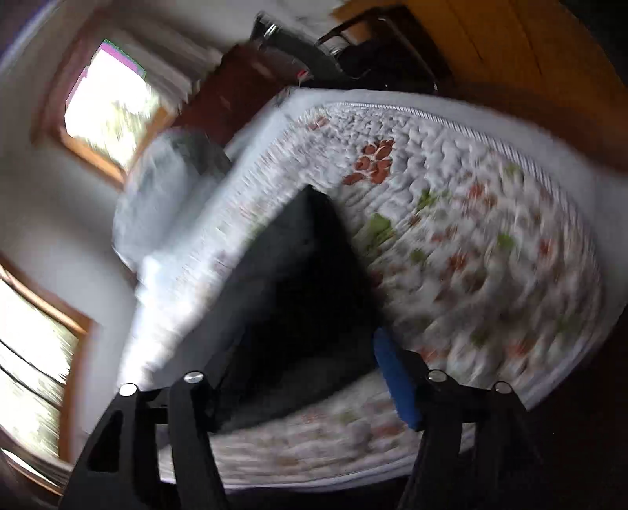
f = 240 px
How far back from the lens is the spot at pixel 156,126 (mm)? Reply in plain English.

Maybe 1492 mm.

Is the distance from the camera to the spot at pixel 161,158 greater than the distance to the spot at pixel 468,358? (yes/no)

yes

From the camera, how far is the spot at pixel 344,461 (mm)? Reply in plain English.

139 mm or so.

